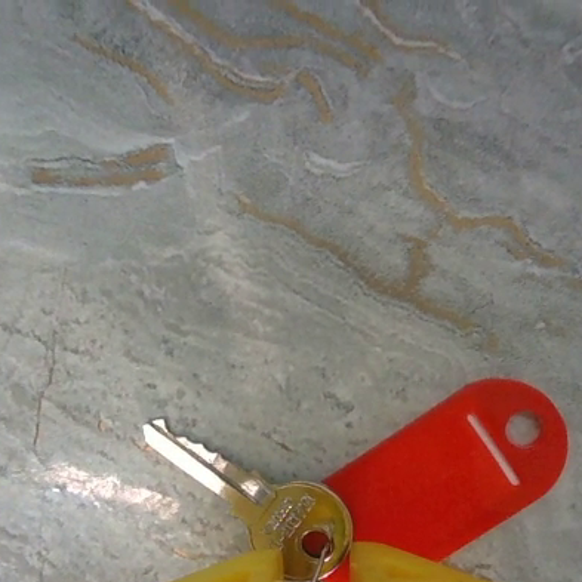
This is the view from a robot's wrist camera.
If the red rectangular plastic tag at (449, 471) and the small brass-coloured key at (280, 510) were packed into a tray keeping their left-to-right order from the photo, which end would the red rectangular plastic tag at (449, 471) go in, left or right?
right
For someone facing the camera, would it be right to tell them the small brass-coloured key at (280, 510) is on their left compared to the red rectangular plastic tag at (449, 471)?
no
